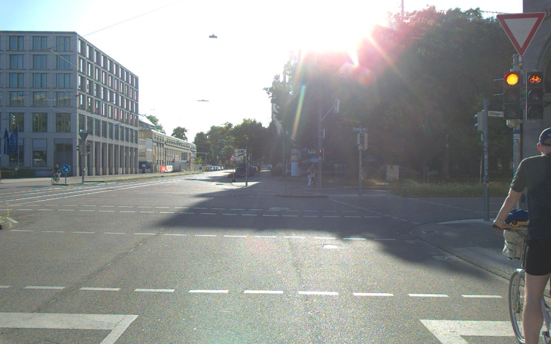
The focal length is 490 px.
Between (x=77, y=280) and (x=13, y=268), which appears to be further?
(x=13, y=268)

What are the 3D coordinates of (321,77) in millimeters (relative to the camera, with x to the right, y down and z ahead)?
(4853, -9573, 51419)

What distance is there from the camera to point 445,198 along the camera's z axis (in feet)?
76.2

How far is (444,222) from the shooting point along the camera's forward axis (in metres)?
14.4

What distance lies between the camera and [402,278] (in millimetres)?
7026

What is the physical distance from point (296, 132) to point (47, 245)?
135 feet

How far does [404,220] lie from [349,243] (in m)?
5.26

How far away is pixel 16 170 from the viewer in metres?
68.8

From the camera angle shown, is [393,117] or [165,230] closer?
[165,230]

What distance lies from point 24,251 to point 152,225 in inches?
169

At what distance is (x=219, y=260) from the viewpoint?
832 cm

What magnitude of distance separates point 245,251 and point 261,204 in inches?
442

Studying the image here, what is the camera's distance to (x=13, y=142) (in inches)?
2945

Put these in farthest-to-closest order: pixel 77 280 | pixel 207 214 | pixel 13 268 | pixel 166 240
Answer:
1. pixel 207 214
2. pixel 166 240
3. pixel 13 268
4. pixel 77 280

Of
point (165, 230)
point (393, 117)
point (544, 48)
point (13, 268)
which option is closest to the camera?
point (13, 268)

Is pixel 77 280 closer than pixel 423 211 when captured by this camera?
Yes

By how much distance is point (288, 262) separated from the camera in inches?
321

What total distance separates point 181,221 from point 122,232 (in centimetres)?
294

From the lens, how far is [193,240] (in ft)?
34.9

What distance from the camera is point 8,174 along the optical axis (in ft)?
224

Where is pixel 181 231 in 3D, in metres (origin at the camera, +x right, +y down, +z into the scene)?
(-2.30, 1.38, 11.92)

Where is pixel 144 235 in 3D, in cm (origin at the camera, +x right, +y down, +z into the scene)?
(-294, 137, 1094)

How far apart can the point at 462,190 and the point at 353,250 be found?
56.4 feet
